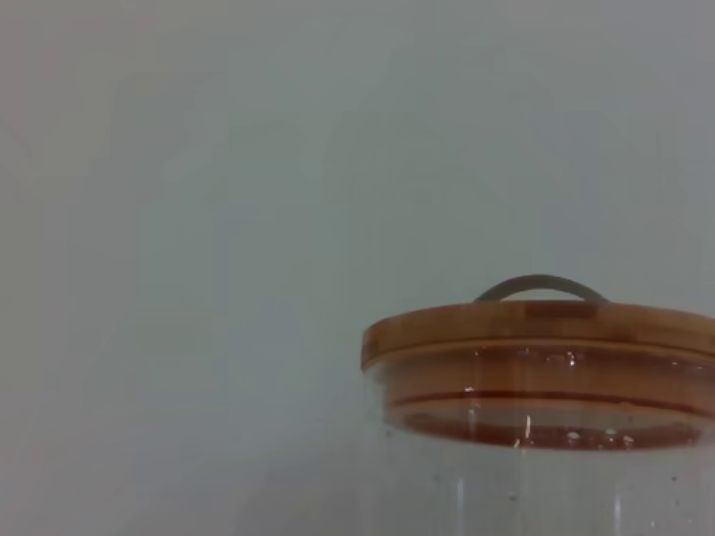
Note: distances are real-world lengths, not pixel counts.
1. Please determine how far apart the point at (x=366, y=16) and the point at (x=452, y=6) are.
Close to 2.0 inches.
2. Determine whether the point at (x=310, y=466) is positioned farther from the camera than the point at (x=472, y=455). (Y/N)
Y
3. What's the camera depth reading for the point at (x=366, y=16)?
The camera is 19.9 inches from the point at (x=366, y=16).
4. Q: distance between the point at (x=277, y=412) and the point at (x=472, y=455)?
Somewhere around 5.3 inches.
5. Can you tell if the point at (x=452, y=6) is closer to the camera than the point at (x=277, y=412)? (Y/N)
N
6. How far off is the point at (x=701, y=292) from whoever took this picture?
The depth is 19.0 inches.
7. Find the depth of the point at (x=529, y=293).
It's about 18.5 inches away.
